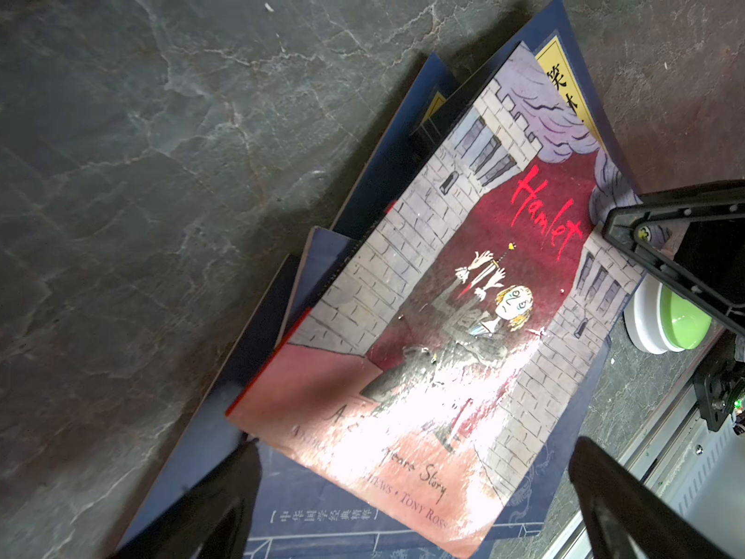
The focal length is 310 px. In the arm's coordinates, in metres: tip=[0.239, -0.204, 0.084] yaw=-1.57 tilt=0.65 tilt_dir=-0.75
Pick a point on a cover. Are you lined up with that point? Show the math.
Cover: at (417, 387)
Spot straight below the gripper: (370, 404)
Gap right in the picture ≈ 0.022 m
Gap up in the picture ≈ 0.004 m
Picture right, in the arm's axes = (cos(yaw), sin(yaw)) = (cos(-1.57), sin(-1.57)) = (0.001, -1.000)
Picture up, in the arm's axes = (-sin(yaw), cos(yaw)) = (1.000, 0.001)
Move = gap right · picture right + gap up · picture up = 0.022 · (0.001, -1.000) + 0.004 · (1.000, 0.001) = (0.004, -0.022) m
Goal = tip + move = (0.239, -0.204) + (0.004, -0.022) = (0.243, -0.226) m
Length of the move = √(0.004² + (-0.022)²) = 0.022 m
Lined up (within 0.02 m)? 0.022 ≥ 0.02, so no
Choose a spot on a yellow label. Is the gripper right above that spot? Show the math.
Yellow label: at (551, 57)
Spot straight below the gripper: (370, 404)
Gap right in the picture ≈ 0.119 m
Gap up in the picture ≈ 0.175 m
Picture right, in the arm's axes = (cos(yaw), sin(yaw)) = (cos(-1.57), sin(-1.57)) = (0.001, -1.000)
Picture up, in the arm's axes = (-sin(yaw), cos(yaw)) = (1.000, 0.001)
Move = gap right · picture right + gap up · picture up = 0.119 · (0.001, -1.000) + 0.175 · (1.000, 0.001) = (0.175, -0.119) m
Goal = tip + move = (0.239, -0.204) + (0.175, -0.119) = (0.414, -0.323) m
Length of the move = √(0.175² + (-0.119)²) = 0.212 m
Lined up (within 0.02 m)? 0.212 ≥ 0.02, so no
